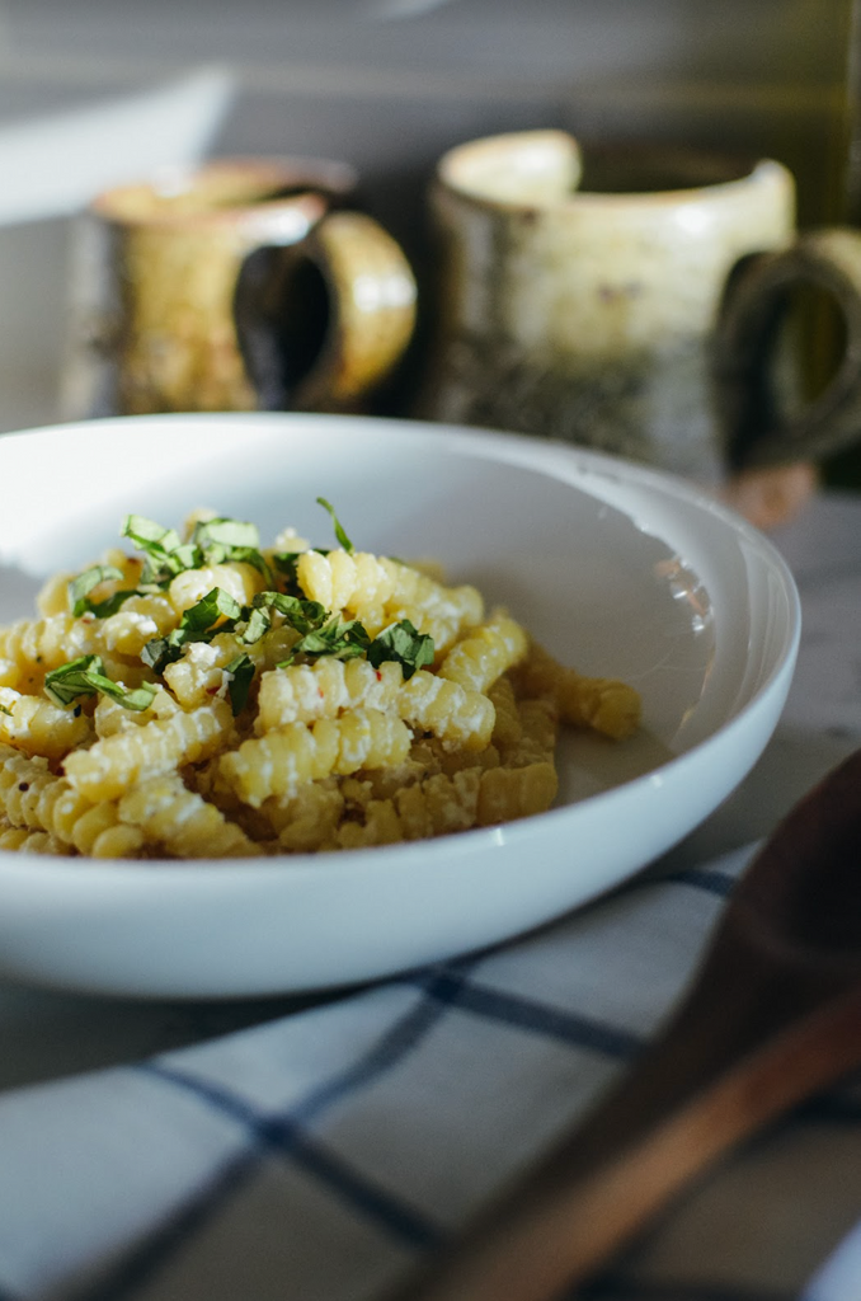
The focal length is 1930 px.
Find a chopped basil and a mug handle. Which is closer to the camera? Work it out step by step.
Chopped basil: pixel (93, 685), depth: about 43.3 cm
Mug handle: pixel (325, 315), depth: about 63.7 cm
Comparison: 43.3 < 63.7
Closer to the camera: chopped basil
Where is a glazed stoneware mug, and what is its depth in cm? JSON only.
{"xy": [234, 292], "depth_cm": 62.7}
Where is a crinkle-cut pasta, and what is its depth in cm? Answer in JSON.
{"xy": [314, 754], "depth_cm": 41.0}
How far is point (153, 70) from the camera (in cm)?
80.6
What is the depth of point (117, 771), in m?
0.405
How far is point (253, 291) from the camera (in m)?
0.628
